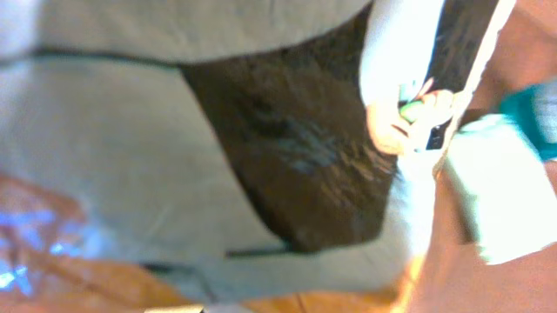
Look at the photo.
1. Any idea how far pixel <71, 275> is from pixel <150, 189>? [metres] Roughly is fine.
Just about 0.09 metres.
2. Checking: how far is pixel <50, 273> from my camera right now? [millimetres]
217 millimetres from the camera.
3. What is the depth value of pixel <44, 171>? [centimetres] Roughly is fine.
Roughly 24 centimetres from the viewpoint.
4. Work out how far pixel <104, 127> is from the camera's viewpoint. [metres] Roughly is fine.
Pixel <104, 127> sits about 0.25 metres away.
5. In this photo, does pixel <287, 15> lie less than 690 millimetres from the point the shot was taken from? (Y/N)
Y
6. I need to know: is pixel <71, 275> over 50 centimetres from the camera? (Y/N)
N
